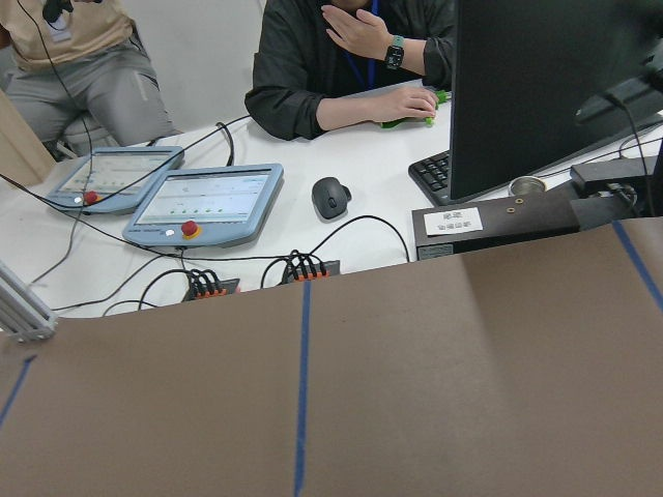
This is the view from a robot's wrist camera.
Between point x=476, y=87 and point x=154, y=158, the one lying at greater depth is point x=154, y=158.
Comparing how far point x=34, y=71 and point x=10, y=134 are from the camera, the farther is point x=34, y=71.
From the camera's viewpoint, the closer of point x=98, y=232 and point x=578, y=376 is point x=578, y=376.
Point x=290, y=258 sits 0.724 m from the camera.
